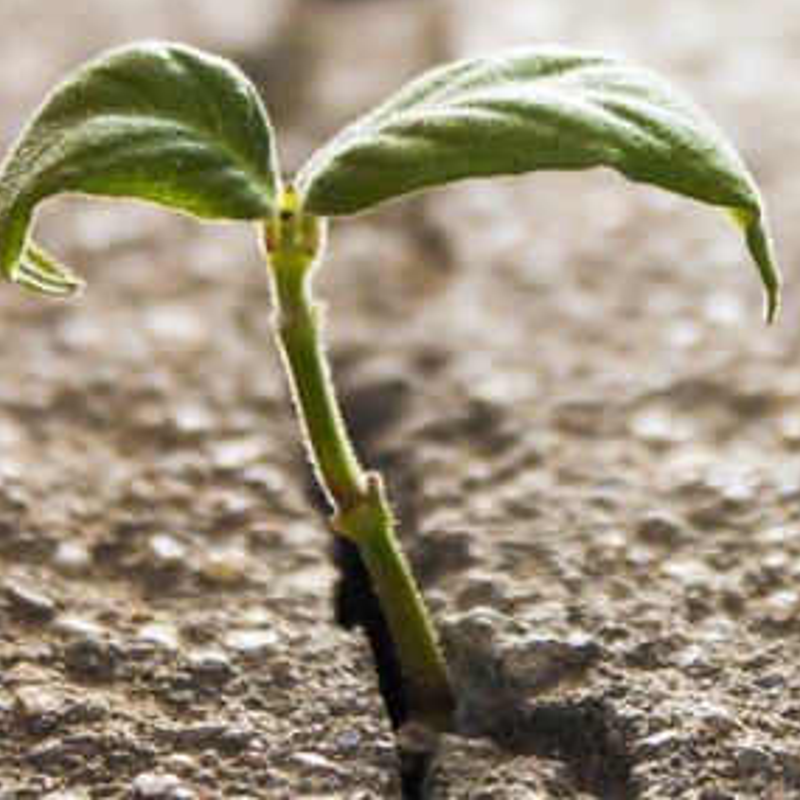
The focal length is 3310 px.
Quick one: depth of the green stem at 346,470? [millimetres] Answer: Roughly 271 millimetres from the viewpoint.
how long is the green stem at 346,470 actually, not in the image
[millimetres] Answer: I'd guess 46 millimetres.
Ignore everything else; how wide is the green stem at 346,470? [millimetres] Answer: roughly 4 millimetres
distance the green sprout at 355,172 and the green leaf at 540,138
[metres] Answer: ~0.014 metres
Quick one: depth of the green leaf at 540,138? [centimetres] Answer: About 24.5 centimetres.
